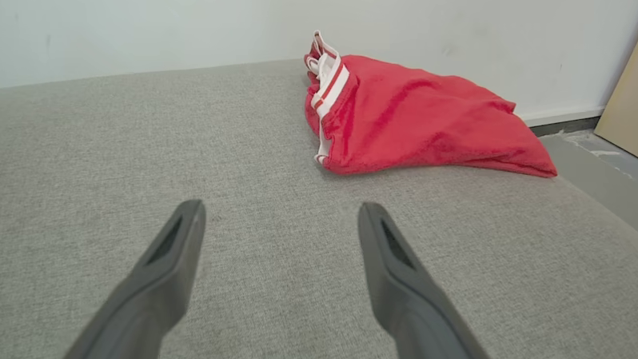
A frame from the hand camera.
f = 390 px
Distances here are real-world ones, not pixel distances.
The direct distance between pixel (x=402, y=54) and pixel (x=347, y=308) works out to 69cm.
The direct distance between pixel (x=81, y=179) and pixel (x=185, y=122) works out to 10cm.
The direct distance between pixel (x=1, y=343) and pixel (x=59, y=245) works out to 6cm.
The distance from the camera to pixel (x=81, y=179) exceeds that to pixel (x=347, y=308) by 4cm.
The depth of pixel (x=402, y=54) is 80cm.
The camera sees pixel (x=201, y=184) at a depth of 26cm.
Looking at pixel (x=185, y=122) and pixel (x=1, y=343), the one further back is pixel (x=185, y=122).
